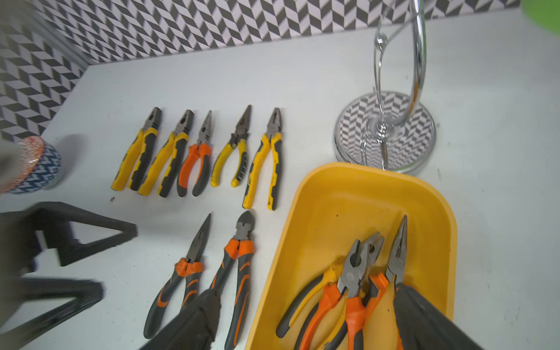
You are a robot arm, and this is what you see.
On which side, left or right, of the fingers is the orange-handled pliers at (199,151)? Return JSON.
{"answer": "left"}
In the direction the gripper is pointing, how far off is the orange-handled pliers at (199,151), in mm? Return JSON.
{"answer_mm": 278}
